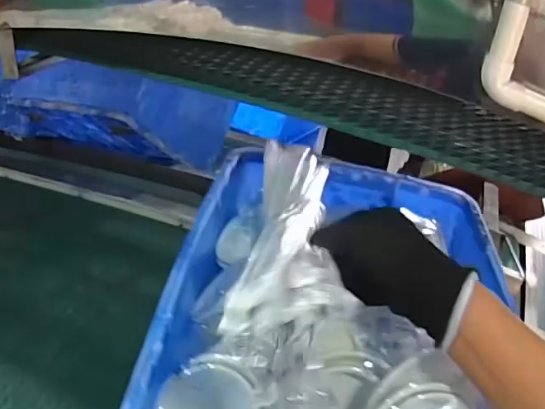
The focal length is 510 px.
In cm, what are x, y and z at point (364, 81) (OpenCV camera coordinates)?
(11.9, -16.0, 63.1)

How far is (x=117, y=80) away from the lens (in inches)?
37.14

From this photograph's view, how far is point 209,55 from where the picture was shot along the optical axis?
0.641m

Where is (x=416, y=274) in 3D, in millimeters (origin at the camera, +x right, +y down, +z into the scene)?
(114, 51, 388)

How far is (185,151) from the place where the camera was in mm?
1192

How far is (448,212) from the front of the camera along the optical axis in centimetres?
77.2

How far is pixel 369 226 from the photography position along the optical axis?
43.7cm

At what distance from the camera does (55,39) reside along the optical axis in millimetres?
626

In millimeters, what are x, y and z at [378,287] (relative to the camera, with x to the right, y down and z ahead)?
(87, 65, 404)

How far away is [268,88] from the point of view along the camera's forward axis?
570mm

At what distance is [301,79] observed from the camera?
60.9 cm

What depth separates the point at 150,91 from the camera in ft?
3.202
